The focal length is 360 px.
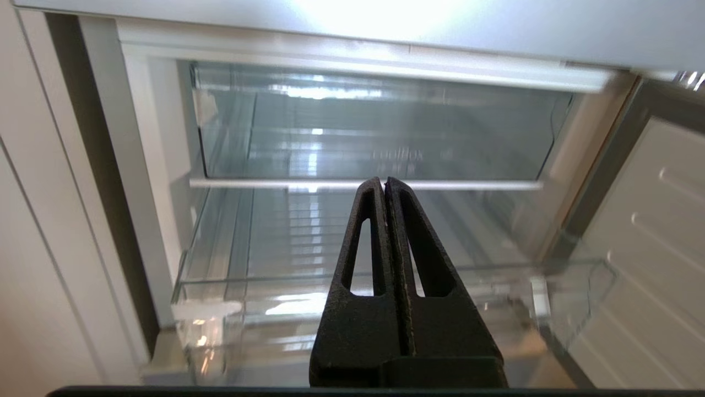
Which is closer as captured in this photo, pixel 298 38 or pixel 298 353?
pixel 298 38

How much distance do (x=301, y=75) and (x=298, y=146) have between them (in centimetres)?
7.8

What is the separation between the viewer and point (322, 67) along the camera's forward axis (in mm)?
318

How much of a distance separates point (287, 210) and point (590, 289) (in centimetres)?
35.8

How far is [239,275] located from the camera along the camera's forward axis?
46.7 centimetres

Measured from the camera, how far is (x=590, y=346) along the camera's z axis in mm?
393

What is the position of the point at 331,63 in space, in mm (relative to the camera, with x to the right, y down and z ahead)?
(-20, -121, 320)

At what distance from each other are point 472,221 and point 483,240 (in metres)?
0.04

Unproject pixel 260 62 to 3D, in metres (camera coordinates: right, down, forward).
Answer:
(-0.081, -0.118, 0.307)

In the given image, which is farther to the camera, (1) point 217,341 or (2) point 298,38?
(1) point 217,341

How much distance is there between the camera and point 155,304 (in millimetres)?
453

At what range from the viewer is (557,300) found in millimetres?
440

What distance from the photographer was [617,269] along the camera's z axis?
0.36 metres

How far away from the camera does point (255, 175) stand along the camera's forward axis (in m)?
0.40

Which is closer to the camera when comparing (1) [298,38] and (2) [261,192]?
(1) [298,38]

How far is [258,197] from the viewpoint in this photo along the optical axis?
41.2 cm

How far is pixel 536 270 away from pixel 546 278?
0.02 metres

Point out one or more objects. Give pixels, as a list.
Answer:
- pulled-out clear plastic fridge drawer (357, 286)
